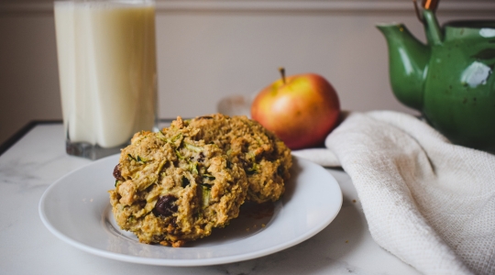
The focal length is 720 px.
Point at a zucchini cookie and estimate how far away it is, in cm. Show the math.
Pixel: (175, 189)
Edges: (109, 191), (247, 189)
Size in the image = √((247 − 109)² + (191 − 189)²) = 138 px
Physical size ≈ 7.7 cm
Distance = focal length × physical size / size in the image = 720 × 7.7 / 138 = 40.2 cm
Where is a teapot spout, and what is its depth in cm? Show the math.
Pixel: (406, 64)
Edges: (397, 24), (417, 109)
Size in the image = √((417 − 397)² + (109 − 24)²) = 87 px
Physical size ≈ 7.1 cm
Distance = focal length × physical size / size in the image = 720 × 7.1 / 87 = 58.8 cm
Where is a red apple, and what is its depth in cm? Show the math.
Pixel: (298, 109)
Edges: (251, 106), (339, 112)
Size in the image = √((339 − 251)² + (112 − 106)²) = 88 px
Physical size ≈ 7.3 cm
Distance = focal length × physical size / size in the image = 720 × 7.3 / 88 = 59.7 cm
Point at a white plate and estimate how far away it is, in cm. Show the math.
Pixel: (224, 246)
Edges: (42, 218), (336, 213)
Size in the image = √((336 − 42)² + (218 − 213)²) = 294 px
Physical size ≈ 17.3 cm
Distance = focal length × physical size / size in the image = 720 × 17.3 / 294 = 42.4 cm
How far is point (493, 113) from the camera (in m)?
0.523
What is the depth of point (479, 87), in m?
0.520
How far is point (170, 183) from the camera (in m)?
0.400
